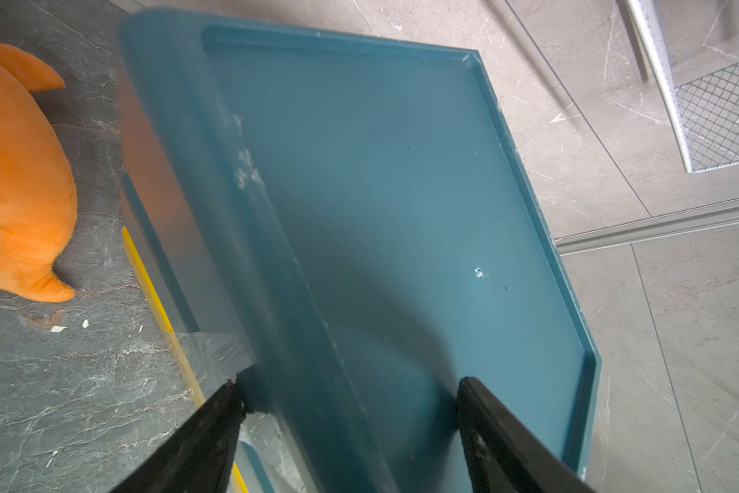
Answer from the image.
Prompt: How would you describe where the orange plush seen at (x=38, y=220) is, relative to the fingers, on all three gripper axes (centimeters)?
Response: Travel 19.8 centimeters left, 1.7 centimeters up and 10.3 centimeters forward.

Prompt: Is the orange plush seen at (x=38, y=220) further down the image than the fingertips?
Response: No.

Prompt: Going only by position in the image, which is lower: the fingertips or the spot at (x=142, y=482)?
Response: The spot at (x=142, y=482) is lower in the image.

